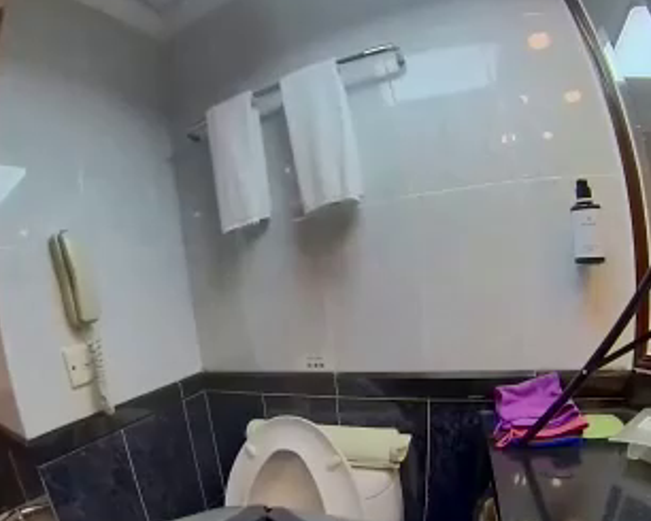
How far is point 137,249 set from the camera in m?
0.801

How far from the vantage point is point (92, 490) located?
1.609ft

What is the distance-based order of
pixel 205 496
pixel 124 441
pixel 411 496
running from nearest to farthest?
pixel 124 441 → pixel 411 496 → pixel 205 496

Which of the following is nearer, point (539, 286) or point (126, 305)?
point (539, 286)

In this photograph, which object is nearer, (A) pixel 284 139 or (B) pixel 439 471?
(B) pixel 439 471

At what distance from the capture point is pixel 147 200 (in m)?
0.869

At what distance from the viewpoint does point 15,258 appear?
48.7 cm

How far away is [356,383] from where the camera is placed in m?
0.769

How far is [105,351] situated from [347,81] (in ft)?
2.929

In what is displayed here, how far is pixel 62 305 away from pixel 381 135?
82.4 centimetres

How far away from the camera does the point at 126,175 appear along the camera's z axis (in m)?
0.810

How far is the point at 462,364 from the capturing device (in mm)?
690

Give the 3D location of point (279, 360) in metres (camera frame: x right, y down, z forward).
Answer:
(-0.122, 0.272, 0.845)

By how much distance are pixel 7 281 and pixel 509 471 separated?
0.990 meters

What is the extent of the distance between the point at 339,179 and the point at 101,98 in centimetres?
70.0

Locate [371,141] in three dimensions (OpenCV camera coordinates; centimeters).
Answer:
(11.0, -28.3, 78.3)

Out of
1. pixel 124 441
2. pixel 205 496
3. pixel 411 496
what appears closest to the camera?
pixel 124 441

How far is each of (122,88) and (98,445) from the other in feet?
3.309

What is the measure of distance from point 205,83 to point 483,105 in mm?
782

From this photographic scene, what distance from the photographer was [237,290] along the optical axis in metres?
0.900

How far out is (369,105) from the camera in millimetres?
788

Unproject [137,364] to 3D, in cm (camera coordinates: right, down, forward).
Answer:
(-49.2, 25.7, 71.6)
